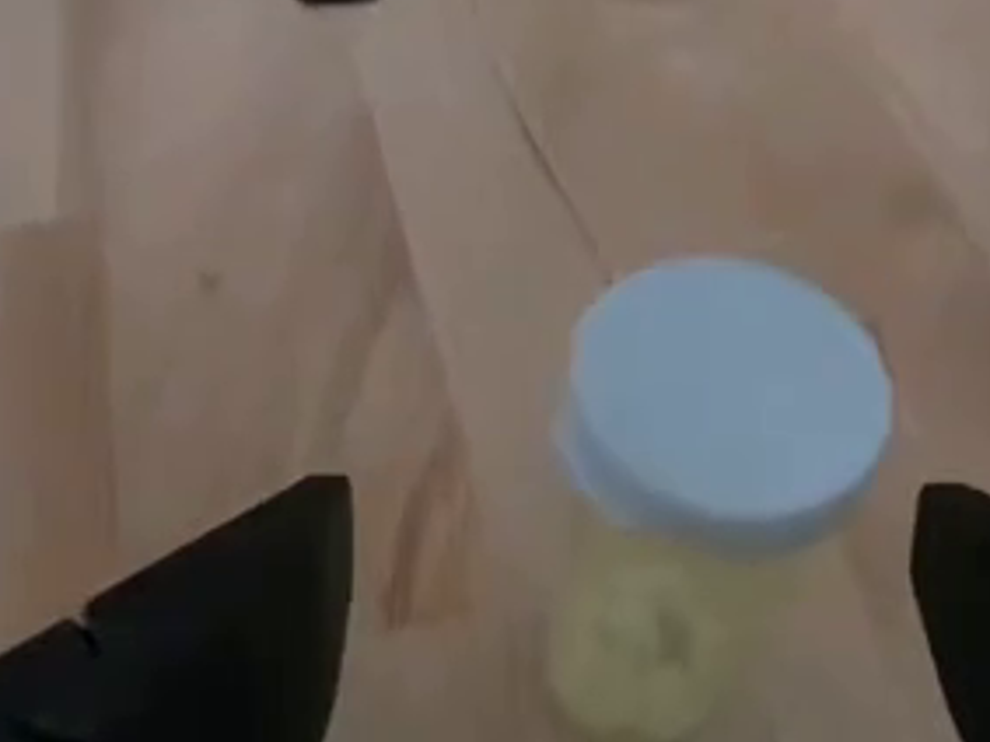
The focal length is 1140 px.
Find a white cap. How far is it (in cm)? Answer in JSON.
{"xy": [725, 425], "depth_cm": 9.3}
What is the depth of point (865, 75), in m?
0.224
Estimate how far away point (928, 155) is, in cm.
21.0
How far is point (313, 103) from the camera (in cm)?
20.5
